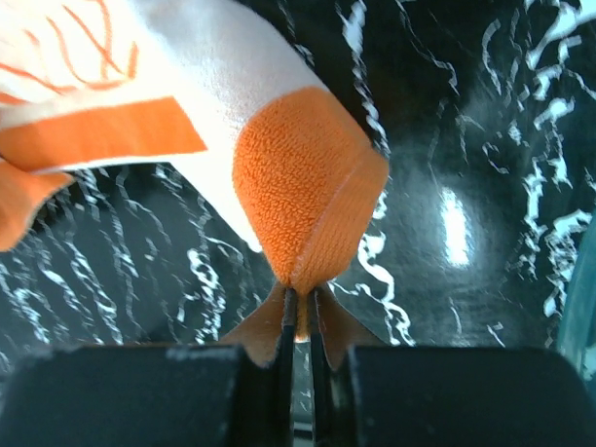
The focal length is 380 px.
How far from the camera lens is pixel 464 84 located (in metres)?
0.242

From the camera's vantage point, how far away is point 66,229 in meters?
0.419

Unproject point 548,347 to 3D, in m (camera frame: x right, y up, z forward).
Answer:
(0.198, -0.098, 0.292)

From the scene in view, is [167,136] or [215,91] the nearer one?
[215,91]

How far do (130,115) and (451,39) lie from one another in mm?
234

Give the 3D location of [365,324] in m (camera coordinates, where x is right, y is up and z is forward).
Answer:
(0.016, -0.024, 0.089)

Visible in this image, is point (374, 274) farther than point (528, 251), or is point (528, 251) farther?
point (374, 274)

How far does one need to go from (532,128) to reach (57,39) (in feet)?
1.107

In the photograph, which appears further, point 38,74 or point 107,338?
point 107,338

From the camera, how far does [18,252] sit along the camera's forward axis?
0.463m

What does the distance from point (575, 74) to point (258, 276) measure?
0.279 meters

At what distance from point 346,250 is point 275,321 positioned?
0.188 ft

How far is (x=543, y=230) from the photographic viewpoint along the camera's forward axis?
10.22 inches

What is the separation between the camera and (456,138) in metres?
0.256

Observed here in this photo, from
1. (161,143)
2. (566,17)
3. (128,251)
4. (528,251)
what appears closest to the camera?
(566,17)

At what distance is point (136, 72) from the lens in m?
0.275

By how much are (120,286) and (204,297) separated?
0.110m

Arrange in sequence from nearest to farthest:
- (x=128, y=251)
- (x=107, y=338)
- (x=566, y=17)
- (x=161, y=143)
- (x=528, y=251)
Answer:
1. (x=566, y=17)
2. (x=528, y=251)
3. (x=161, y=143)
4. (x=128, y=251)
5. (x=107, y=338)

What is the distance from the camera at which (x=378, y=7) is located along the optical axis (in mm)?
241

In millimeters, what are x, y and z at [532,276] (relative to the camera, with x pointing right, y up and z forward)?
(173, -39, 275)

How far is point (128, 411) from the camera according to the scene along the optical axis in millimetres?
31

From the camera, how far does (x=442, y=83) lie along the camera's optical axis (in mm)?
246
